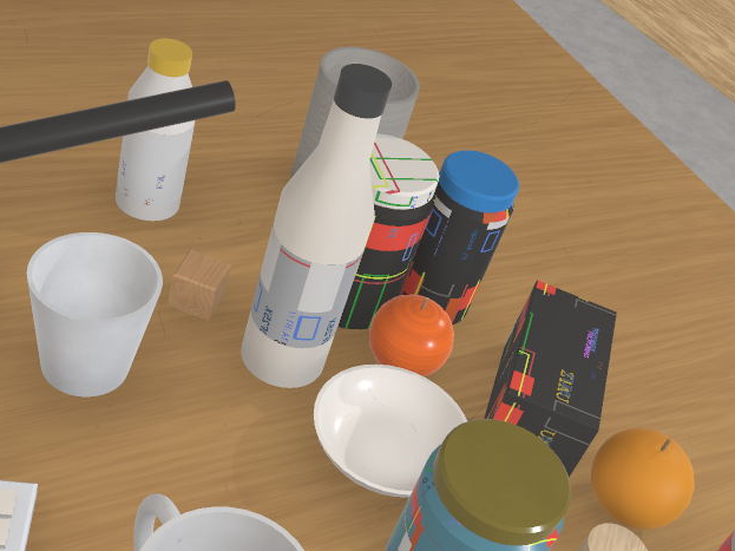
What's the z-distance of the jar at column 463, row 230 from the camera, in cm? 71.4cm
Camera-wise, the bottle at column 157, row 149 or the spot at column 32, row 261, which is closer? the spot at column 32, row 261
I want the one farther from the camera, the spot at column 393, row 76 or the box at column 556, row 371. the spot at column 393, row 76
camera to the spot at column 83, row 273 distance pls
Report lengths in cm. 65.3cm
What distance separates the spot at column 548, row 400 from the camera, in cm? 65.4cm
